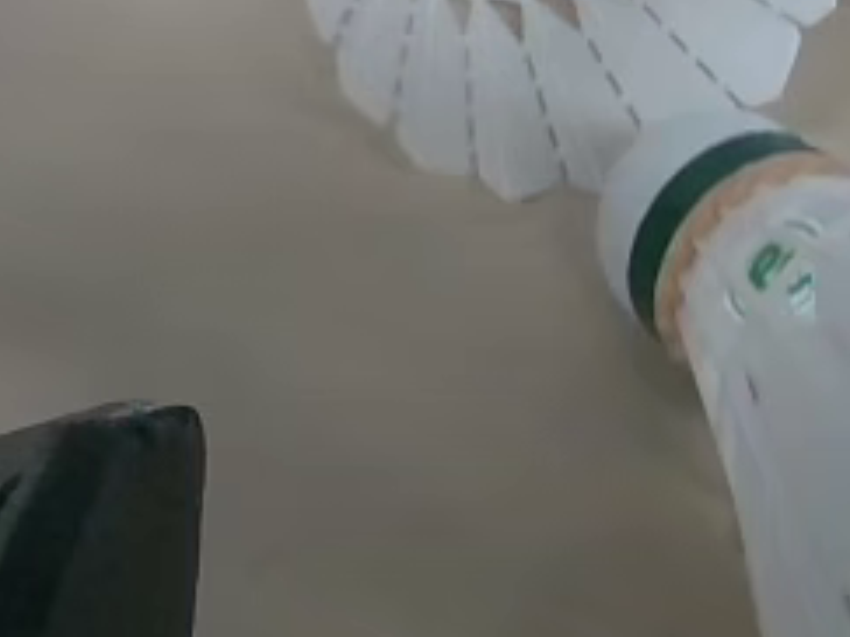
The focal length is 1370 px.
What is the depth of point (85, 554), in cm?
7.3
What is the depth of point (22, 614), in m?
0.07
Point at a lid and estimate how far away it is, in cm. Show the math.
Location: (680, 159)
Edge pixels: (605, 277), (752, 113)
Span in pixels = √((752 − 605)² + (277 − 113)²) = 220 px
Actual span ≈ 2.5 cm
Depth = focal length × actual span / span in pixels = 1370 × 2.5 / 220 = 15.6 cm
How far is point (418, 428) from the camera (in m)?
0.14
